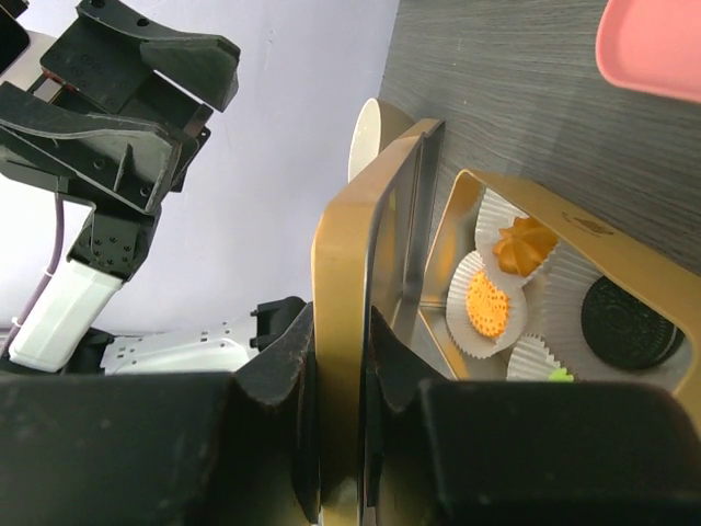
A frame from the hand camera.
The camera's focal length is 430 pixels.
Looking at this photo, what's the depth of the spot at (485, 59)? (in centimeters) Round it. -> 37 centimeters.
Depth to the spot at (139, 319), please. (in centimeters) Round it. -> 85 centimeters.
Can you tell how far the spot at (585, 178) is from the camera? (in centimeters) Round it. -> 25 centimeters.
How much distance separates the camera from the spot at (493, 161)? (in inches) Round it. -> 13 inches.
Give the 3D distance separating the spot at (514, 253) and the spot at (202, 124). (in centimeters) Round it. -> 23 centimeters.
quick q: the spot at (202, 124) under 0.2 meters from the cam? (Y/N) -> N.
